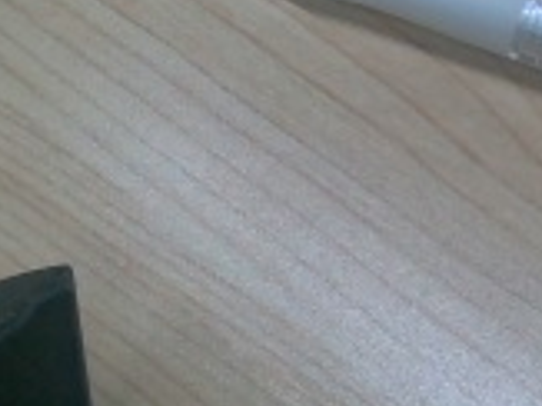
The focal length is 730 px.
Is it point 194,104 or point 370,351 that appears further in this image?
point 194,104

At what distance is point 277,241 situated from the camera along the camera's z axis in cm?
10.9

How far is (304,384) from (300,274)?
16 mm

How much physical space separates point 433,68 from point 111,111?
5.4cm

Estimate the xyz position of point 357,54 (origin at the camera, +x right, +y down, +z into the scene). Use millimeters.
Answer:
(15, -25, 125)

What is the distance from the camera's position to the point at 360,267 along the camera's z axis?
105 mm

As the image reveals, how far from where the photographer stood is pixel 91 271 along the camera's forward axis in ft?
0.363

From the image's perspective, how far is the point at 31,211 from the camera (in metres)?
0.117

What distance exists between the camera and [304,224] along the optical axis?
4.33 inches

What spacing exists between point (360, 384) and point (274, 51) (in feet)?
0.198

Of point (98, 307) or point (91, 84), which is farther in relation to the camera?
point (91, 84)

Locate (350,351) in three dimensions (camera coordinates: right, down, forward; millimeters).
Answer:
(11, 21, 99)

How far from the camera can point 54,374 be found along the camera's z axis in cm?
7.9

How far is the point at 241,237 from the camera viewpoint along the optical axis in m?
0.110

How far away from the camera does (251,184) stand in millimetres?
115

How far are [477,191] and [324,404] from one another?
40 mm

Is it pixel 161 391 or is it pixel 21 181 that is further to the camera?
pixel 21 181

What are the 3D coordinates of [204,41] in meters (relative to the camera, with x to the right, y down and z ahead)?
(-0.011, -0.028, 0.130)

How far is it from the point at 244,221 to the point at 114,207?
0.020 meters

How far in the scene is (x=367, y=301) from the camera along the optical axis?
10.2 centimetres

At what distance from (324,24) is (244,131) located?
0.026 metres
